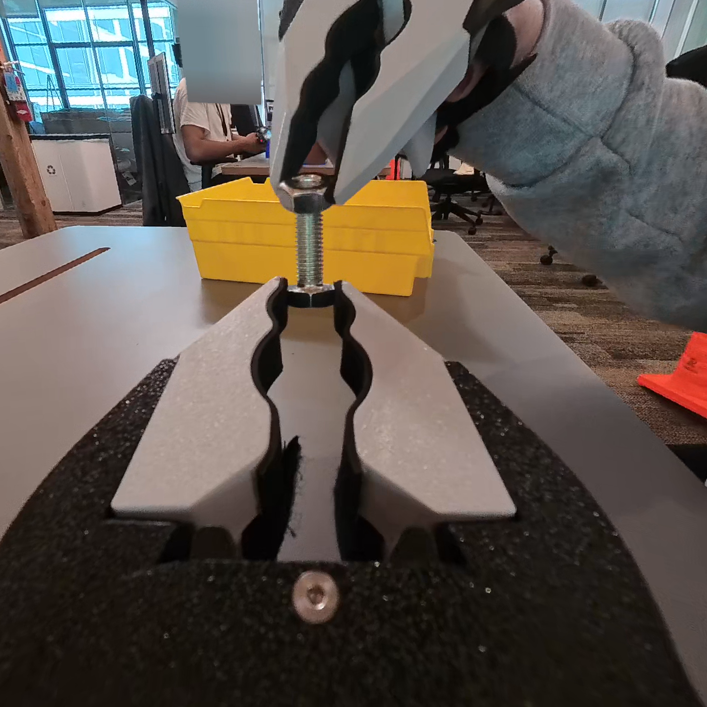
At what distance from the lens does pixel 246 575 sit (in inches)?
2.08

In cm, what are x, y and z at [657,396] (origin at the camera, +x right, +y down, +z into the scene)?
(104.8, 13.5, 153.1)

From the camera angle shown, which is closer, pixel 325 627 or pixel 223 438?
pixel 325 627

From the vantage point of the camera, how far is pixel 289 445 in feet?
0.796

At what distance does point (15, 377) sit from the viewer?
0.924ft

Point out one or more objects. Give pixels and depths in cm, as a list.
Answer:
- grey table [55, 341]: 33.2 cm
- person [205, 139]: 183.8 cm
- white cabinet [75, 171]: 353.4 cm
- fire extinguisher [12, 90]: 243.8 cm

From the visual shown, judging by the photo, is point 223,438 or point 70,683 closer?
point 70,683

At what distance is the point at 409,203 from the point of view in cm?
57.9

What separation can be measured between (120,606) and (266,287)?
0.296 feet

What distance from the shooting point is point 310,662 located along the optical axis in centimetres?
4.7

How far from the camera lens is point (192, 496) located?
0.211 ft

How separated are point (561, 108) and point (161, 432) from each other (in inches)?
9.37

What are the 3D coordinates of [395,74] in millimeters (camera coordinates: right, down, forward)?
(12, -86, 116)

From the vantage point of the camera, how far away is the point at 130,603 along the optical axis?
0.159ft

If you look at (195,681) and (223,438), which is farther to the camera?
(223,438)

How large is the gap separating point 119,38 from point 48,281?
579.2 centimetres

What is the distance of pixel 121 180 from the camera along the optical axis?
4182 mm
